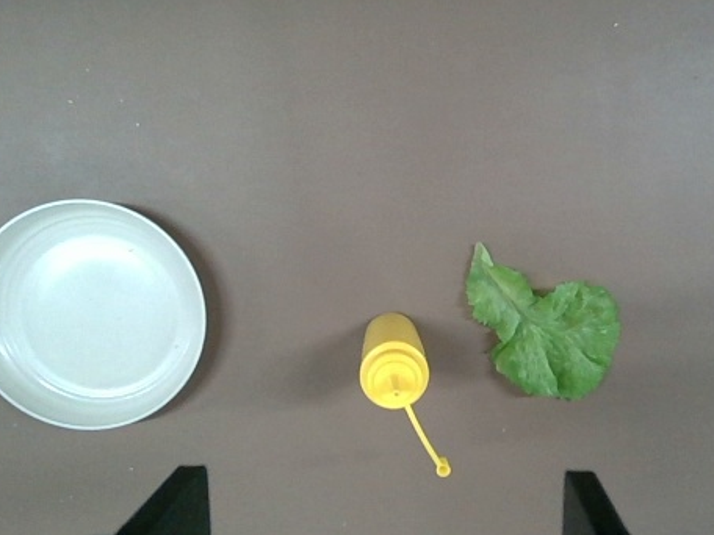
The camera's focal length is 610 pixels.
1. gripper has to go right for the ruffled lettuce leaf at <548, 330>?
Yes
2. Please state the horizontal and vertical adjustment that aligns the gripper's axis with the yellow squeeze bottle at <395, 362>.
1.1 centimetres to the left and 3.4 centimetres down
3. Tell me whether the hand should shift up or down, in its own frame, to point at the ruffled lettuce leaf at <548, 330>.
Down
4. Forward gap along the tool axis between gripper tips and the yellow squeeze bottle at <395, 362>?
24.0 centimetres
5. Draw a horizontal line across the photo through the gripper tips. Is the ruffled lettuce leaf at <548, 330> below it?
No
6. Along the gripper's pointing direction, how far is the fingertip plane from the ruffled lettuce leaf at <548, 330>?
38.4 centimetres
